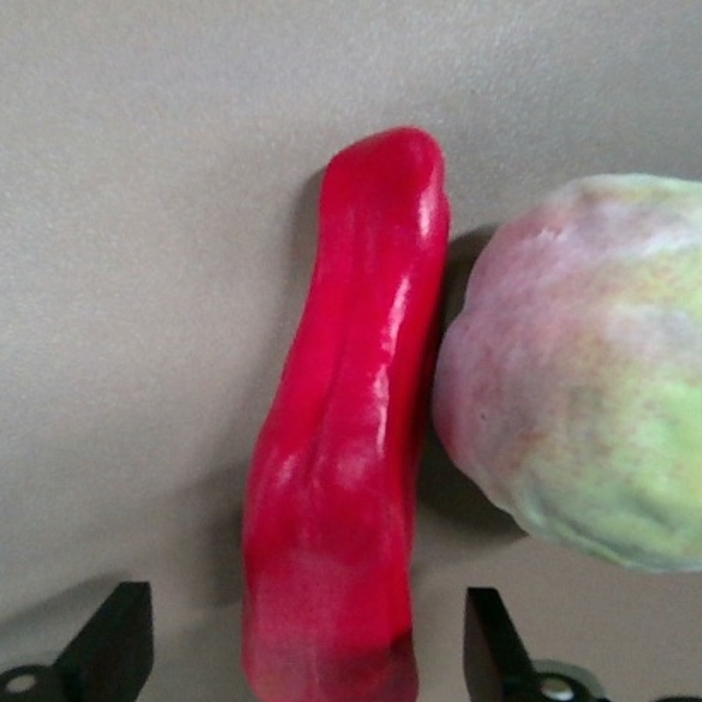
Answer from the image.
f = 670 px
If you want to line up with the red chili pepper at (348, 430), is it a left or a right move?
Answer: right
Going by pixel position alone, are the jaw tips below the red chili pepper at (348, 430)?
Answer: yes
